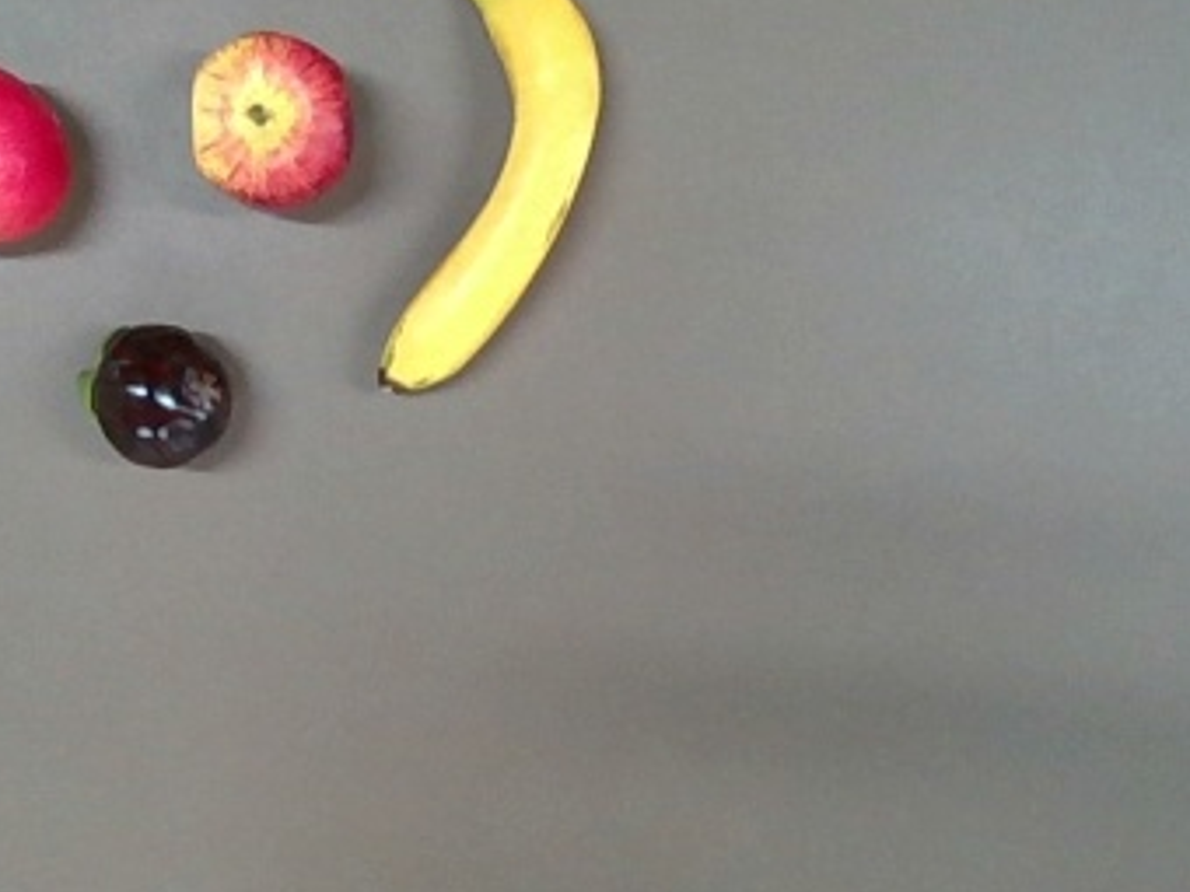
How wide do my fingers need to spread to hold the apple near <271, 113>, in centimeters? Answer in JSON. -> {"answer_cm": 6.1}
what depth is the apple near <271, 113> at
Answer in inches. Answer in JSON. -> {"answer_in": 21.1}
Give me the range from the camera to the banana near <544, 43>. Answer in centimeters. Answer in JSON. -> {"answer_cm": 55.7}
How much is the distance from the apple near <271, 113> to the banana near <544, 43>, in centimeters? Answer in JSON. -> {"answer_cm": 11.7}
